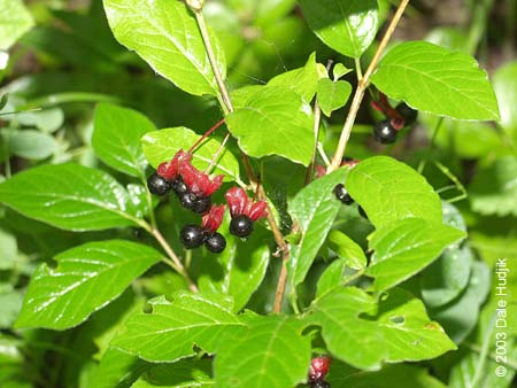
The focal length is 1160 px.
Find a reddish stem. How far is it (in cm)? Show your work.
Location: (206, 136)
Opposite edges: (187, 152), (223, 118)
Size in pixels = √((223 − 187)² + (152 − 118)²) = 50 px
True size ≈ 2.0 cm
Distance = focal length × true size / size in pixels = 1160 × 2.0 / 50 = 46.4 cm
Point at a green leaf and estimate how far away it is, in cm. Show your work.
Location: (377, 327)
Opposite edges: (308, 316), (453, 343)
Size in pixels = √((453 − 308)² + (343 − 316)²) = 147 px
True size ≈ 5.4 cm
Distance = focal length × true size / size in pixels = 1160 × 5.4 / 147 = 42.6 cm
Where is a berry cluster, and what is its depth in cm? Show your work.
Location: (202, 204)
Opposite edges: (157, 168), (248, 234)
Size in pixels = √((248 − 157)² + (234 − 168)²) = 112 px
True size ≈ 4.5 cm
Distance = focal length × true size / size in pixels = 1160 × 4.5 / 112 = 46.6 cm
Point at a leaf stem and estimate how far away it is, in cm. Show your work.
Location: (244, 156)
Opposite edges: (195, 7), (278, 310)
Size in pixels = √((278 − 195)² + (310 − 7)²) = 314 px
True size ≈ 12.6 cm
Distance = focal length × true size / size in pixels = 1160 × 12.6 / 314 = 46.5 cm
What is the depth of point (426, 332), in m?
0.453
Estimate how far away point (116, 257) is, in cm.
54.1
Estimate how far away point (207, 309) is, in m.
0.457
